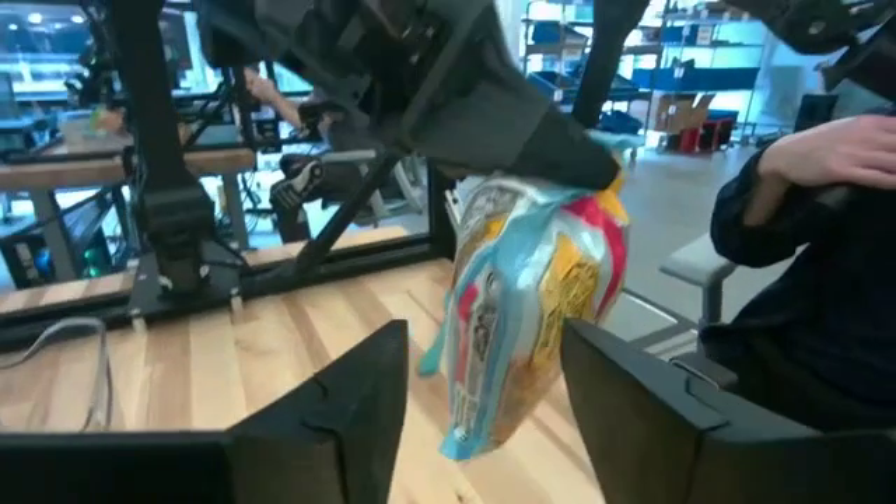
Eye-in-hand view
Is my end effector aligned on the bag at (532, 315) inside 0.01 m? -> No.
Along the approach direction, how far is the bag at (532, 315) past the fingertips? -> Roughly 3.4 cm.
